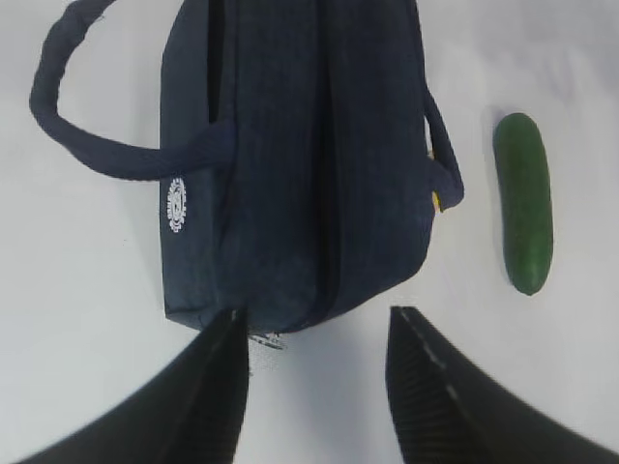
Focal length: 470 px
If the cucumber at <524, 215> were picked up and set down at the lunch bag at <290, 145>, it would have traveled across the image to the left.
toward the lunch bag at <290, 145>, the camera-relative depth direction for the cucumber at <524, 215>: closer
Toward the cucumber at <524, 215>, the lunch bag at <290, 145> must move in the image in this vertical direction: down.
